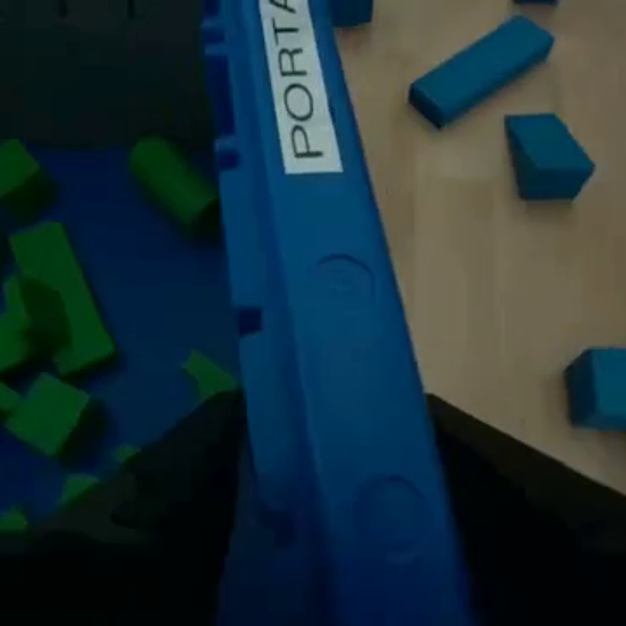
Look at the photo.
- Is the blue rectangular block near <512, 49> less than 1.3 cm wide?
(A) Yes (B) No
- B
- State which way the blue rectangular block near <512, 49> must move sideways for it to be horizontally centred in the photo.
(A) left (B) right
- A
